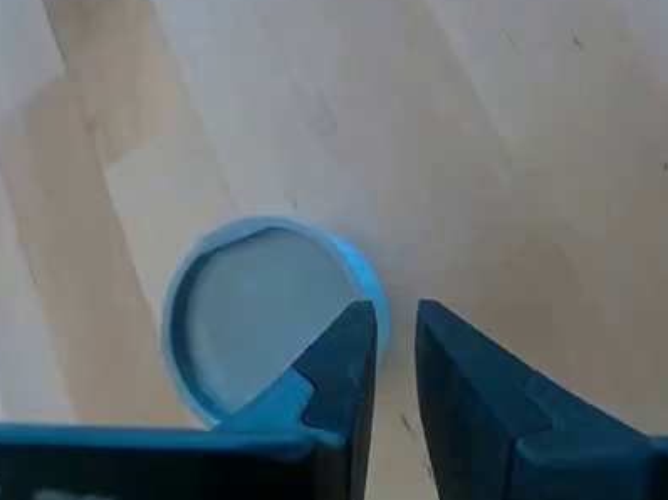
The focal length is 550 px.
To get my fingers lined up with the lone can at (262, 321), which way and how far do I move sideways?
In the left-right direction, the lone can at (262, 321) is displaced from the claw by 1.3 inches left.
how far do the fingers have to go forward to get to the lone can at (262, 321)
Looking down the gripper's axis, the fingertips are behind the lone can at (262, 321) by 1.7 inches.
